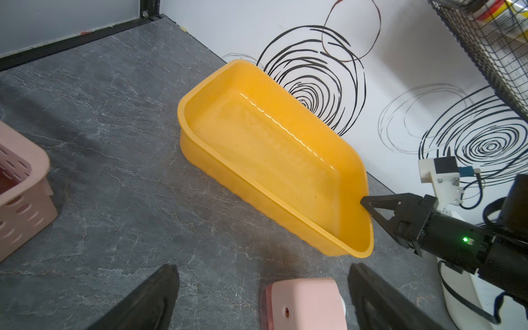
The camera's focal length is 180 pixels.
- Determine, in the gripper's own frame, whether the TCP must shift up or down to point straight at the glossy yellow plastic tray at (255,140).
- Down.
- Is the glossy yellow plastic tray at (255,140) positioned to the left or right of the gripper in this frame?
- Left.
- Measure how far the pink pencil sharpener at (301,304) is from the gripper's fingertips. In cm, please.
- 12.0 cm.
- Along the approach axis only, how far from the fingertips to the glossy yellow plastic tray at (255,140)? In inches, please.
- 11.4 in.
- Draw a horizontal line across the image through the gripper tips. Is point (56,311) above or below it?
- Below.
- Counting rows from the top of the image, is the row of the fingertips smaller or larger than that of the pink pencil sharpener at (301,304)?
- Smaller.
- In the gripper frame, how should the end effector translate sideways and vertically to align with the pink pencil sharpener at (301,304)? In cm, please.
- 3.8 cm right and 10.6 cm down.
